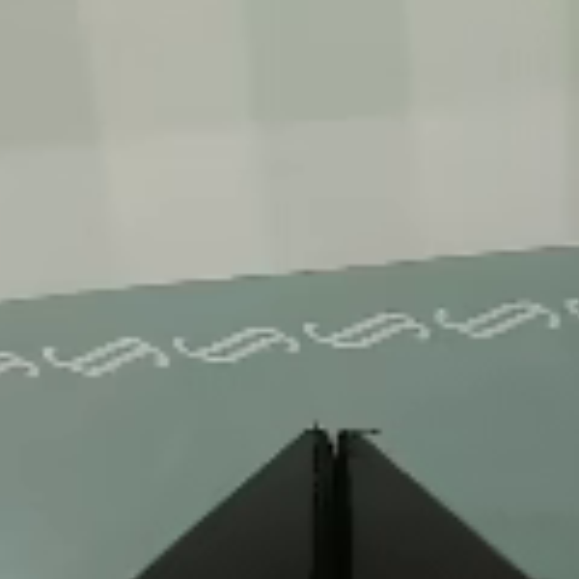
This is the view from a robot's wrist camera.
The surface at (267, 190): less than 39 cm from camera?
Yes

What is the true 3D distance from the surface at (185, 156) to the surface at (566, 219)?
99 mm

